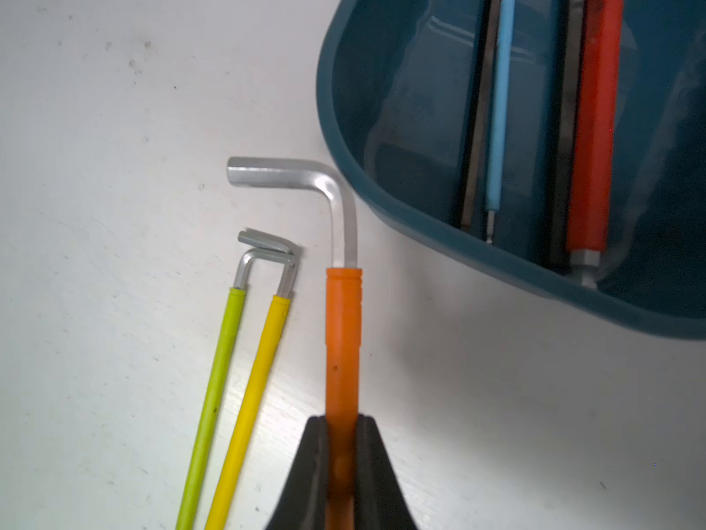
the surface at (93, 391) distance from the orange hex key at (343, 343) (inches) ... 6.6
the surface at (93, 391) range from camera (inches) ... 6.2
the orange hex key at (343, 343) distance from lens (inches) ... 3.4
